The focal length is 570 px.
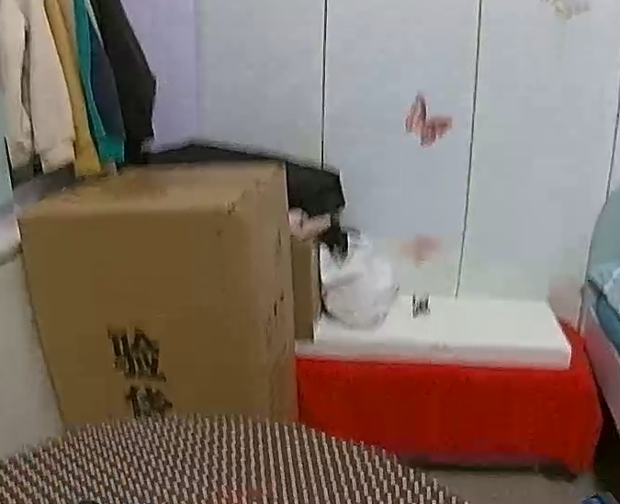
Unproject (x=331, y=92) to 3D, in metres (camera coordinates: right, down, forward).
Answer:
(0.052, -0.431, 1.479)

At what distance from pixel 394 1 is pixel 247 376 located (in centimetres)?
101.8

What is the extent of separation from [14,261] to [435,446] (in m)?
1.076

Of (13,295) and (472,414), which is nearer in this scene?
(13,295)

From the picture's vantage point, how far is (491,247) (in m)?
1.537

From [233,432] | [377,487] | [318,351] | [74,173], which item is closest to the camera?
[377,487]

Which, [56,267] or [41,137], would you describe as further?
[41,137]

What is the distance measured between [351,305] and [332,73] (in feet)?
2.019

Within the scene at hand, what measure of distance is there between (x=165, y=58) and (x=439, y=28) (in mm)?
721

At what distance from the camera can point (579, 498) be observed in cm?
126.2

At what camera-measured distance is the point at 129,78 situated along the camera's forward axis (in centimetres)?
127.4

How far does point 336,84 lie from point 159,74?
1.565 ft

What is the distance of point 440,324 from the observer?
141.6 centimetres

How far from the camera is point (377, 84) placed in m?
1.454

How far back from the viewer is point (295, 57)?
1461 millimetres

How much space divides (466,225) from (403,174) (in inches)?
8.75

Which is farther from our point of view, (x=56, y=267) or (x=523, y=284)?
(x=523, y=284)

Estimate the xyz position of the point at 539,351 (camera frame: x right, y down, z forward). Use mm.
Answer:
(556, 229, 1276)

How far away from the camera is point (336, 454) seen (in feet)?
1.612

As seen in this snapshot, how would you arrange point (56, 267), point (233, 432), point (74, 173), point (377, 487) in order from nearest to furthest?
1. point (377, 487)
2. point (233, 432)
3. point (56, 267)
4. point (74, 173)

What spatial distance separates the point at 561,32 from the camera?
4.299ft

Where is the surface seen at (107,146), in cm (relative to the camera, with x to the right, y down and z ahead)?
(-43.1, -23.7, 115.2)

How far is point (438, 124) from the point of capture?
1.459m
